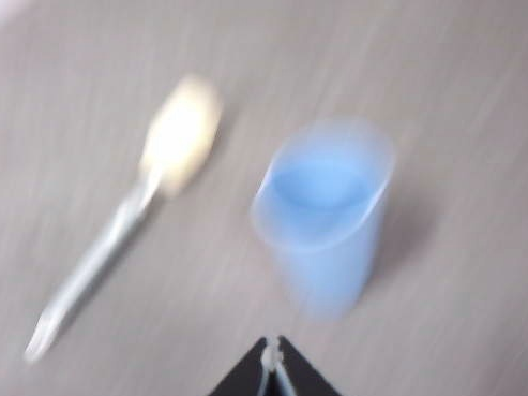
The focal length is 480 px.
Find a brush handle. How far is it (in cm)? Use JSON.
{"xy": [68, 299], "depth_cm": 43.5}
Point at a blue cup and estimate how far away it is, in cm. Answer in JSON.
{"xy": [320, 199], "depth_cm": 36.0}
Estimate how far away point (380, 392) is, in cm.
34.6
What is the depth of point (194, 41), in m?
0.730
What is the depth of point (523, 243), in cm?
40.2
